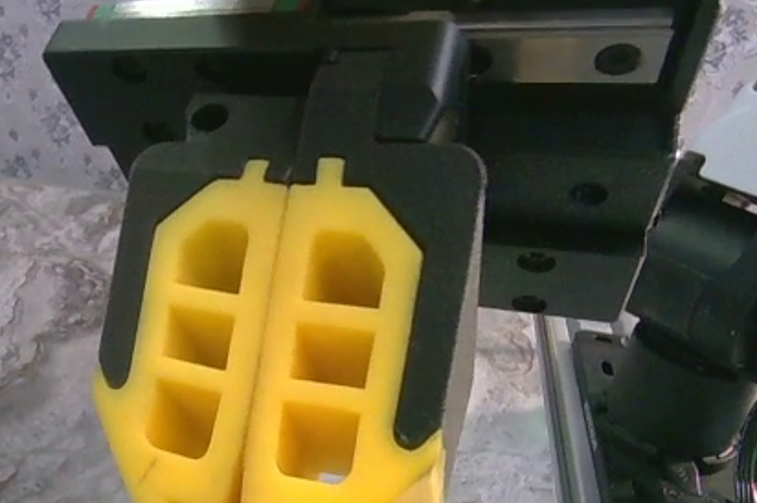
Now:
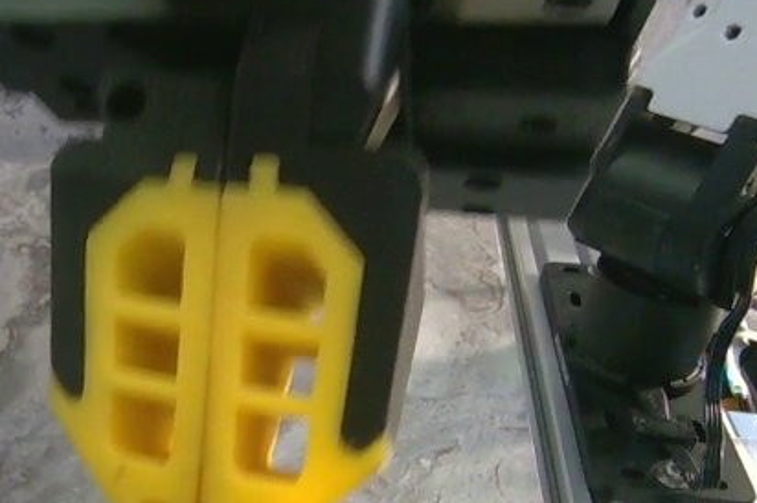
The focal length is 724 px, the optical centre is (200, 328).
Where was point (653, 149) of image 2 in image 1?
[699, 215]
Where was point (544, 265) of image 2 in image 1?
[576, 332]
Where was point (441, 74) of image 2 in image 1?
moved
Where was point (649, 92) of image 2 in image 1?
[701, 158]
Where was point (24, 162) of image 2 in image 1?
[66, 188]
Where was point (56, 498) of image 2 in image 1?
out of view
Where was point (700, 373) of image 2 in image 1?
[734, 451]
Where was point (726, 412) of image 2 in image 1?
out of view
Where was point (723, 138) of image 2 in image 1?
out of view
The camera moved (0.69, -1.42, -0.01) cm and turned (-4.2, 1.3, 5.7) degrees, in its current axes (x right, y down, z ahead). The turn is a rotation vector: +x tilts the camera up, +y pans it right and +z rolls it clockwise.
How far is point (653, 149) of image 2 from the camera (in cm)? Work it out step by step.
Match in image 1: (699, 215)
Lens distortion: too large to triangulate
Estimated depth ≈ 31.6 cm
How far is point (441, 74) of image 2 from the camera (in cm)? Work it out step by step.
Match in image 1: it moved, so can't triangulate
Estimated depth ≈ 11.0 cm
